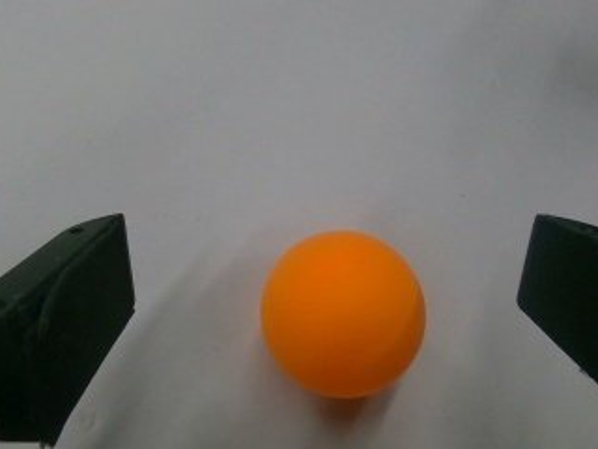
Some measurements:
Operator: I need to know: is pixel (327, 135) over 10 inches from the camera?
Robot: Nope
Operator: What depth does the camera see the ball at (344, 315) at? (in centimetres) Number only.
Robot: 8.6
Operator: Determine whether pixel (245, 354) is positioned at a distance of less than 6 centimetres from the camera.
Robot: Nope
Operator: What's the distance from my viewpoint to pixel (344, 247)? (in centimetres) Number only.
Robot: 9.1
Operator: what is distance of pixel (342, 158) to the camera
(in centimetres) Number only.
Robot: 15.1
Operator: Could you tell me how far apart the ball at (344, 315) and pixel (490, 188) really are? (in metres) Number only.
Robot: 0.099
